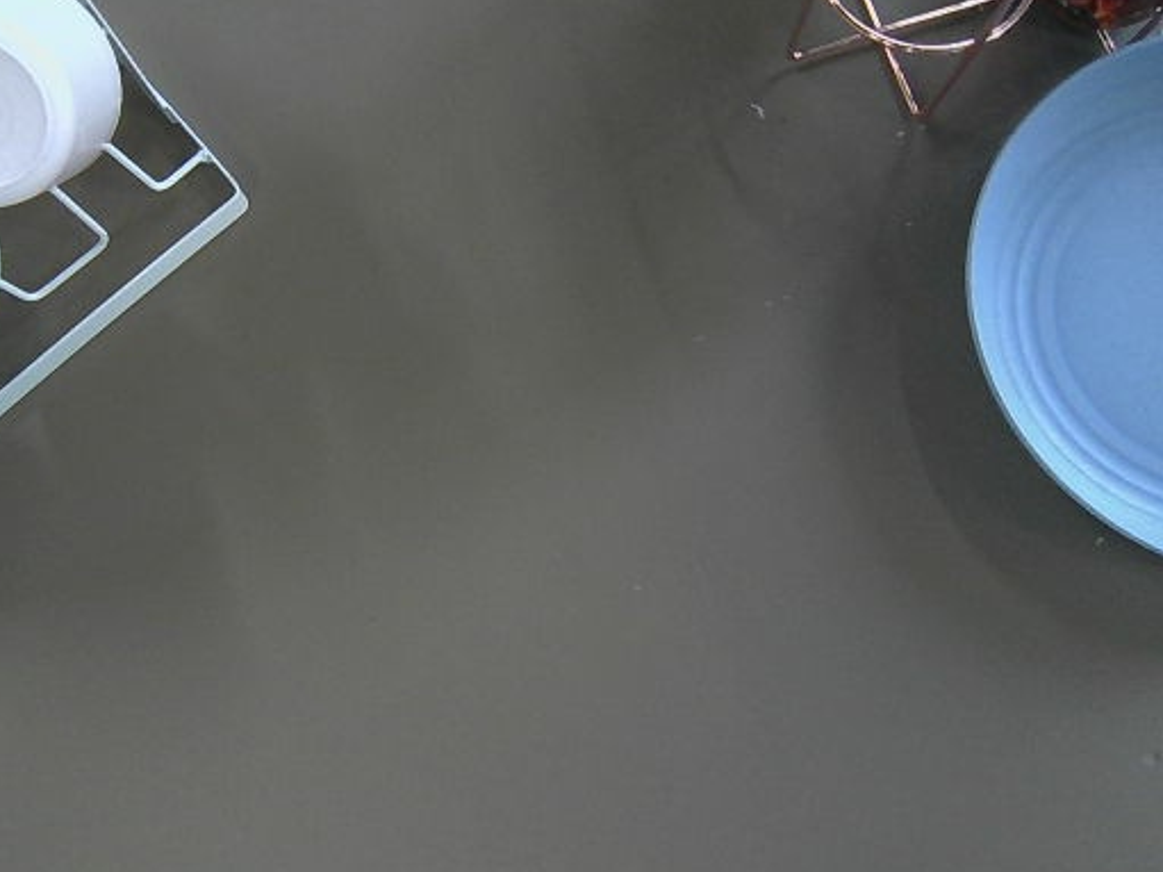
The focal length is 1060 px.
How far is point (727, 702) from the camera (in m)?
0.42
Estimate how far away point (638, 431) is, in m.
0.44
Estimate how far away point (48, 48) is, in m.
0.32
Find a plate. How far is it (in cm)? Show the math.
Position in the image: (1089, 217)
Edge pixels: (1084, 69), (1084, 504)
Apparent size = 504 - 69 = 435 px
Physical size ≈ 17.6 cm
Depth = focal length · physical size / apparent size = 1060 · 17.6 / 435 = 42.9 cm
